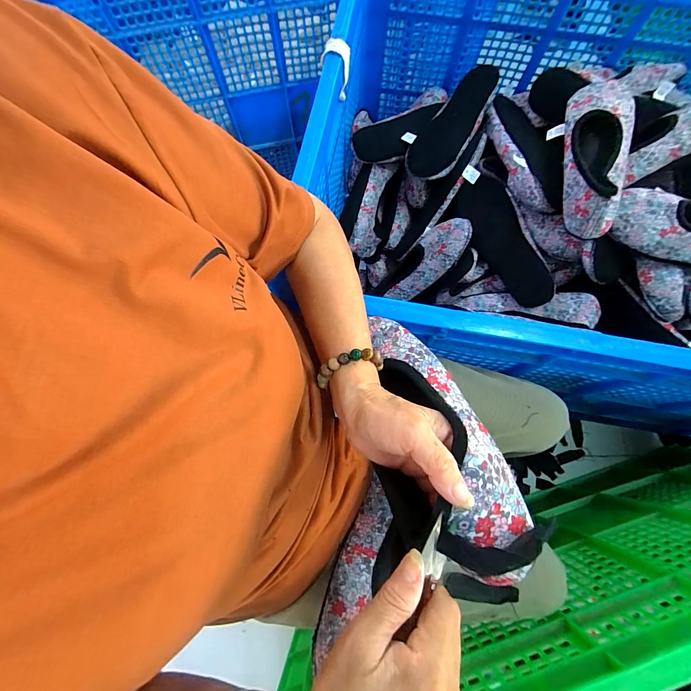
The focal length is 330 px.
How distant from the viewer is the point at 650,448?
84.4 centimetres

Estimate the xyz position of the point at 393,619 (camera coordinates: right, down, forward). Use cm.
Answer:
(2.8, 15.6, 18.6)

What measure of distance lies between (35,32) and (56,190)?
72 millimetres

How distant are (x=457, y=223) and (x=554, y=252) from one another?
0.178m

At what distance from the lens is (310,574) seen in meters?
0.347

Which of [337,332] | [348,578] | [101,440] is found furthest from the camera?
[348,578]

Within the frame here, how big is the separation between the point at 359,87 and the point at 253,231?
749 millimetres

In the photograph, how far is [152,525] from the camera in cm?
17.8

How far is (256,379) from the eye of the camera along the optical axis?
0.213 meters

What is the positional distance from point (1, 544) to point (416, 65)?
0.942 m

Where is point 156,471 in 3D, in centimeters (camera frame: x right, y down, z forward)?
(-10.4, 6.9, 17.9)

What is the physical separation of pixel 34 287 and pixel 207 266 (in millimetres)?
78

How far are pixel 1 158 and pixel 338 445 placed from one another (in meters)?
0.298

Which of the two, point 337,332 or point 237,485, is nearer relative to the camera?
point 237,485

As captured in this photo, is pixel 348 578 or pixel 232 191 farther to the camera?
pixel 348 578

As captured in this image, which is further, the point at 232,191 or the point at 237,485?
the point at 232,191

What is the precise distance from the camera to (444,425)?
23.1 cm

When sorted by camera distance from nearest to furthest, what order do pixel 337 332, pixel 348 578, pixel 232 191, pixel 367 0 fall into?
pixel 232 191 → pixel 337 332 → pixel 348 578 → pixel 367 0

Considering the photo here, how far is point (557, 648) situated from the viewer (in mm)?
352

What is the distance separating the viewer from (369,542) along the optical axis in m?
0.354

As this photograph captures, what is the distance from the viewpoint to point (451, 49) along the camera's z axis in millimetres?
666

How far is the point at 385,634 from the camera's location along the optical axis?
18.4cm

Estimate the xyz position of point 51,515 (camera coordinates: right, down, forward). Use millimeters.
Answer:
(-134, 78, 149)
